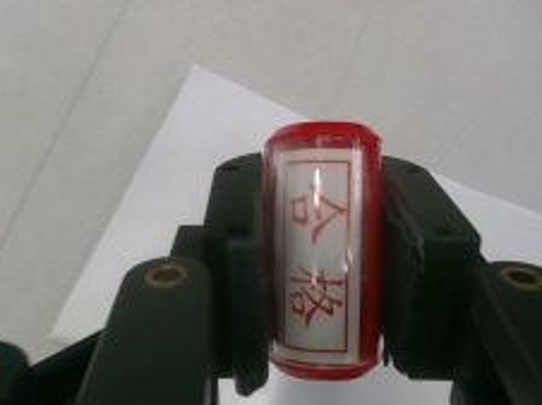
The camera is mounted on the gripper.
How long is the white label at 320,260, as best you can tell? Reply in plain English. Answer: Around 40 mm, longest side.
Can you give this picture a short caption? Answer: Gripper holding a red labelled cylinder
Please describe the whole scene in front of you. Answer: My dark gripper jaws are closed around a red, rounded cylinder with a white label bearing red Chinese characters. Behind it, a sheet of white paper lies on a pale grey surface with faint lines.
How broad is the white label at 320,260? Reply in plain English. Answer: 15 mm wide.
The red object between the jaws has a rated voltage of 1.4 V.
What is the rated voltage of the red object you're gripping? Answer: 1.4 V
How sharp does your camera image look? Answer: Slightly soft and grainy
